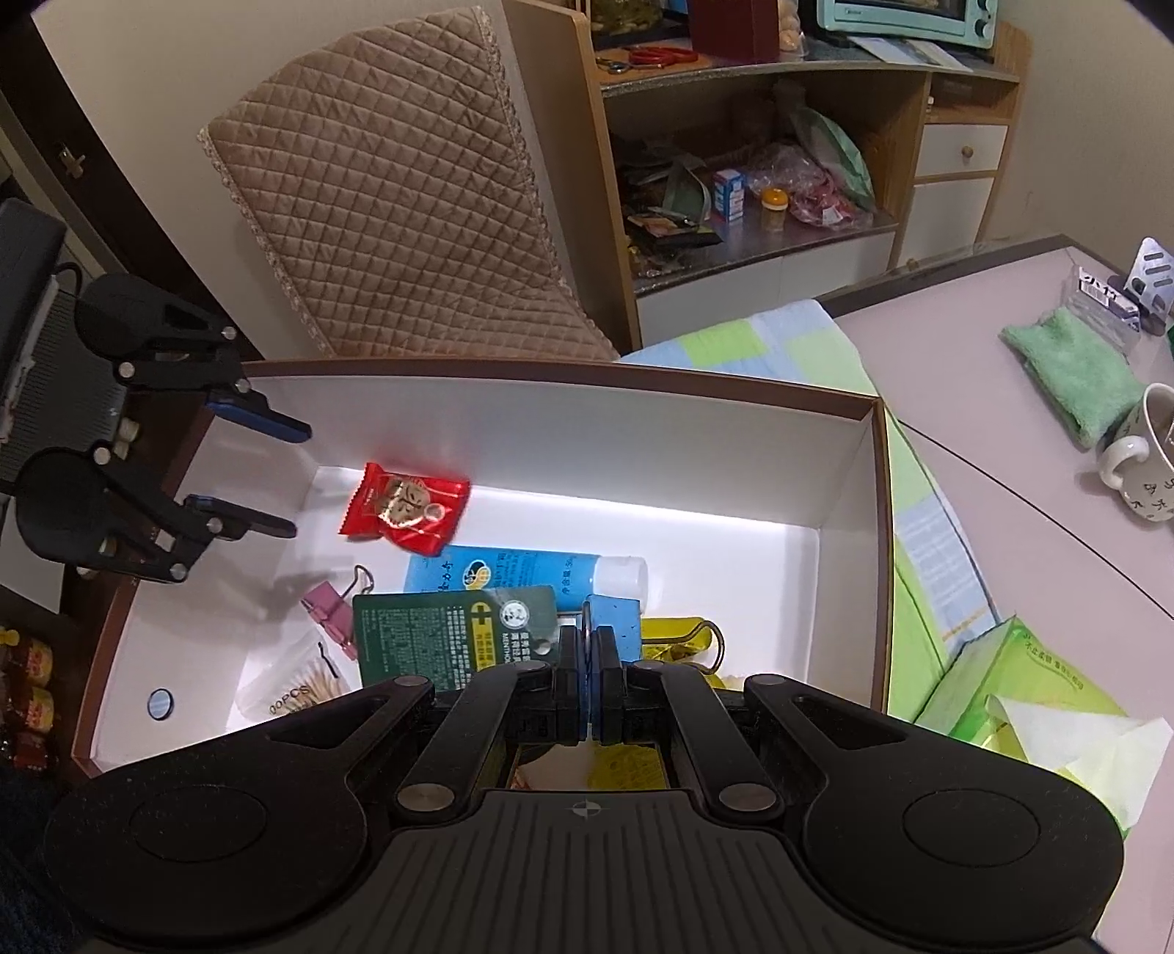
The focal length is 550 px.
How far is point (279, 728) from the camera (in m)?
0.069
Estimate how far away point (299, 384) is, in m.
0.265
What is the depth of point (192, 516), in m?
0.188
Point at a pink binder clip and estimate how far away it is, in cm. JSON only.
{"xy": [328, 607], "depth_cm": 28.0}
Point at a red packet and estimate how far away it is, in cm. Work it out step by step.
Pixel: (413, 511)
Endpoints: (396, 543), (413, 475)
Span in pixels = sqrt((413 - 396)^2 + (543 - 475)^2) = 70 px
Real span: about 4.3 cm
Depth = focal length * real span / span in pixels = 550 * 4.3 / 70 = 33.8 cm
